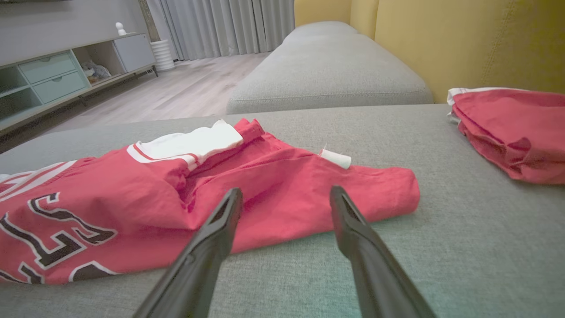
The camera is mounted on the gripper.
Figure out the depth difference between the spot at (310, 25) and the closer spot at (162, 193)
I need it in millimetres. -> approximately 1915 millimetres
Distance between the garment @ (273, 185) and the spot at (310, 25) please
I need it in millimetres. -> approximately 2400 millimetres
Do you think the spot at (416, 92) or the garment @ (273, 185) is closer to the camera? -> the garment @ (273, 185)
